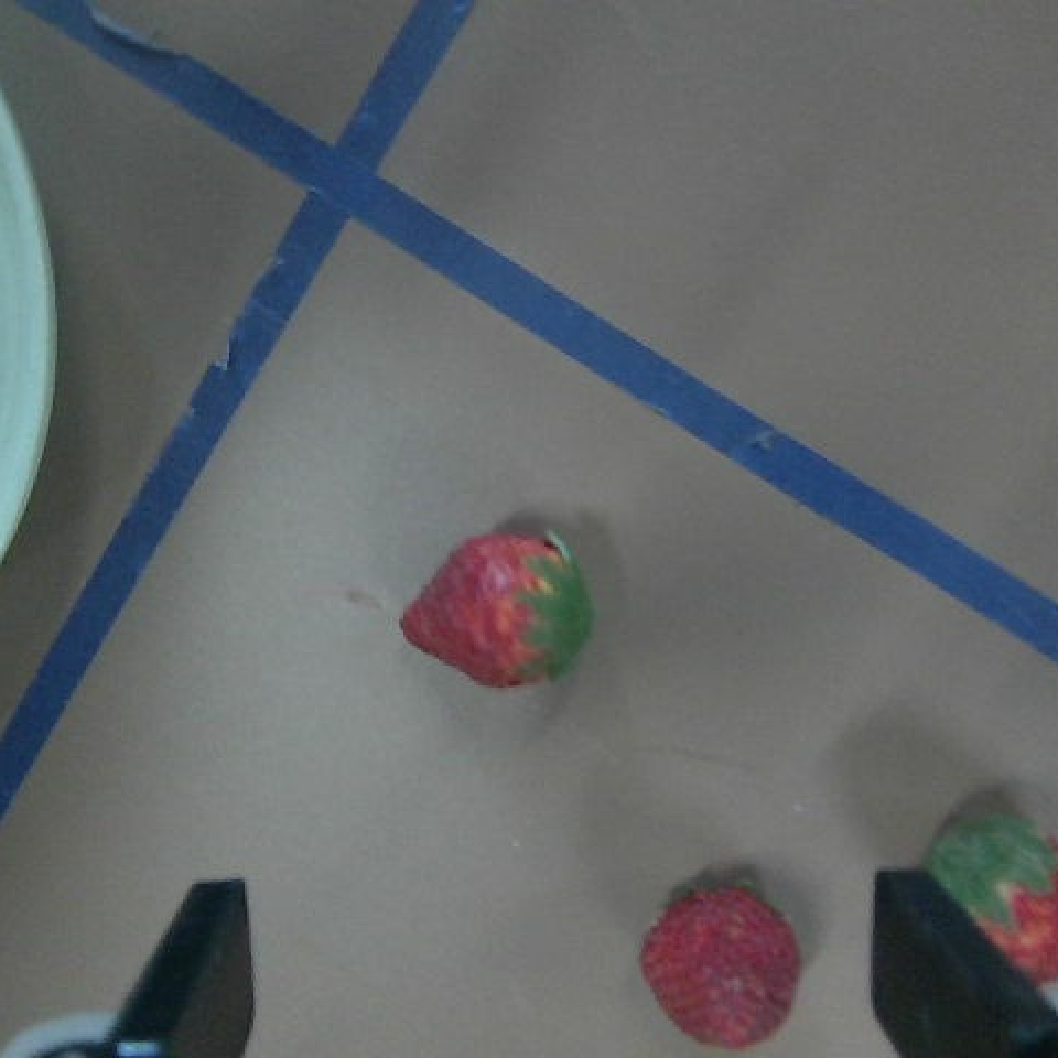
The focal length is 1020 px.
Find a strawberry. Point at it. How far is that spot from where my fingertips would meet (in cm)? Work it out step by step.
Where the fingertips would meet: pixel (554, 900), depth ~ 16.0 cm
Strawberry: pixel (501, 616), depth ~ 19.1 cm
Forward = object depth - fingertip depth = 19.1 - 16.0 = 3.1 cm
Right of the fingertips ~ -0.8 cm
Down from the fingertips ~ -4.2 cm
Total distance = sqrt(forward**2 + right**2 + down**2) = sqrt(3.1**2 + (-0.8)**2 + (-4.2)**2) = 5.3 cm
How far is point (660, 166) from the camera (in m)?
0.197
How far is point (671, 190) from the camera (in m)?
0.198
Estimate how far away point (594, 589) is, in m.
0.213
